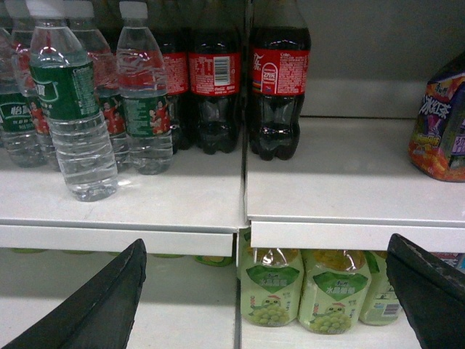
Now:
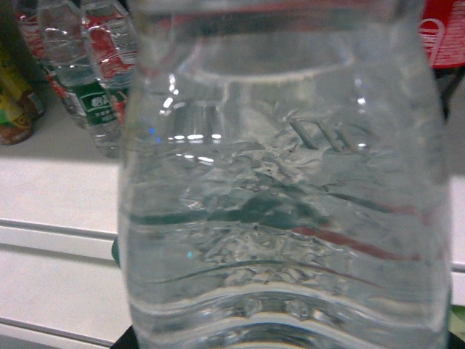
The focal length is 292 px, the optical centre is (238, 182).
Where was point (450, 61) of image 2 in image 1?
[286, 91]
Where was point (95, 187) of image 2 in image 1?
[3, 187]
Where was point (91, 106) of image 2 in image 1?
[10, 114]
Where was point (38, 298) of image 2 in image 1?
out of view
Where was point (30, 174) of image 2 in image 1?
out of view
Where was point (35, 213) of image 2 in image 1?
out of view
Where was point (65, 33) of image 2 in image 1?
out of view
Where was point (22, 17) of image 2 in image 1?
out of view
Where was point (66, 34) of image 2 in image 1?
out of view
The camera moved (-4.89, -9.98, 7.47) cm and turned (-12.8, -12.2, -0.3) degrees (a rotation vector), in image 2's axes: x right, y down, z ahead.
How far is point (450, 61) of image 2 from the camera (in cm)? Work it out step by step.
Match in image 1: (286, 91)
Lens distortion: small
Without the rotation = (286, 91) rotated by (12.8, 12.2, 0.3) degrees = (363, 4)
Shift in x = 363 - 450 = -87 px
Pixels from centre = 363 - 238 = 125 px
Depth = (focal length * move right - pixels from centre * move ahead) / shift = (292 * (-4.89) - 125 * 7.47) / (-87) = (-1427.88 - 933.75) / (-87) = -2361.63 / (-87) = 27.1 cm
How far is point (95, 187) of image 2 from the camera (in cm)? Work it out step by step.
Match in image 1: (3, 187)
Lens distortion: small
Without the rotation = (3, 187) rotated by (12.8, 12.2, 0.3) degrees = (88, 123)
Shift in y = 123 - 187 = -64 px
Pixels from centre = 123 - 182 = -59 px
Depth = (focal length * move down - pixels from centre * move ahead) / shift = (292 * (-9.98) - (-59) * 7.47) / (-64) = (-2914.16 - (-440.73)) / (-64) = -2473.43 / (-64) = 38.6 cm
